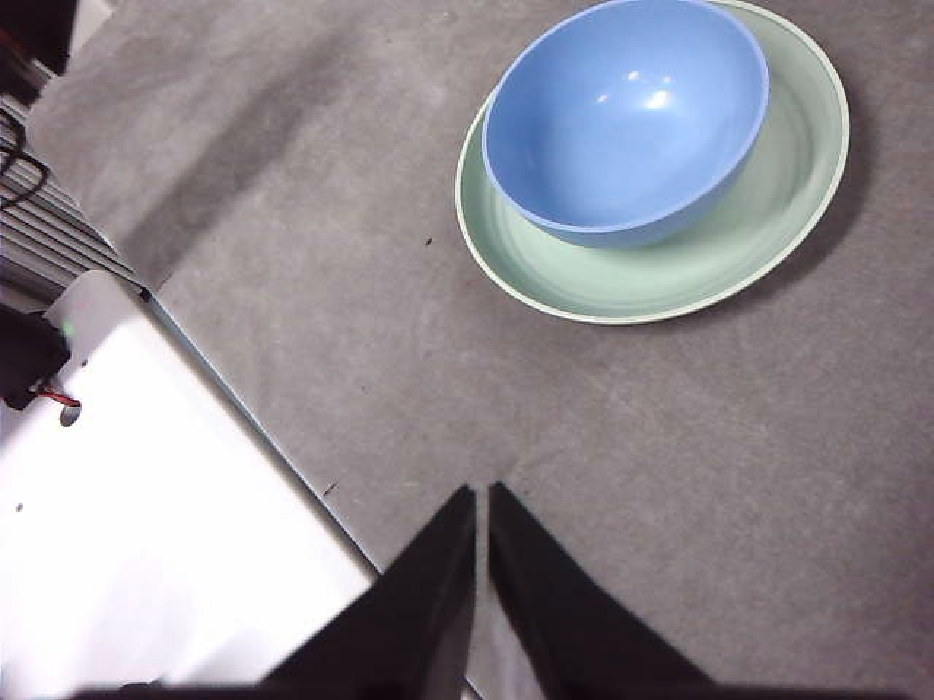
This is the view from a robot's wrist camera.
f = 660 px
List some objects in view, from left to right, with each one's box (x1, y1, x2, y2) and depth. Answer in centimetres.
light green plate: [455, 0, 849, 324], 32.7 cm
blue bowl: [482, 0, 769, 246], 36.7 cm

